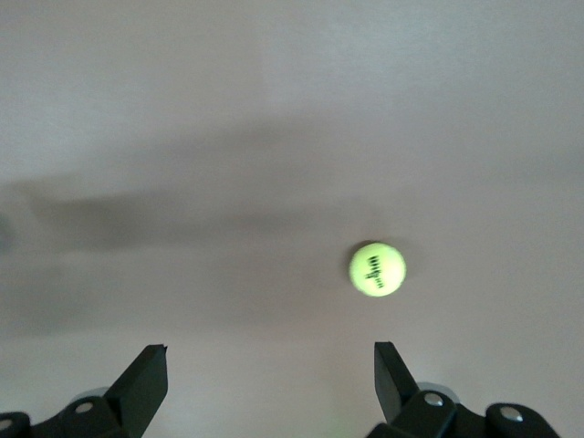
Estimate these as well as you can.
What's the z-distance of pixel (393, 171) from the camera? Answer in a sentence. The depth is 447 millimetres.
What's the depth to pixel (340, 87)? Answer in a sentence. I'd say 415 millimetres.
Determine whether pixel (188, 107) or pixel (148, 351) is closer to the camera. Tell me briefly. Should be pixel (148, 351).
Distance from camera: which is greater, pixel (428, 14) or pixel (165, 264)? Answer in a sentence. That would be pixel (165, 264).
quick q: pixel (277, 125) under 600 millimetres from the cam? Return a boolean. true
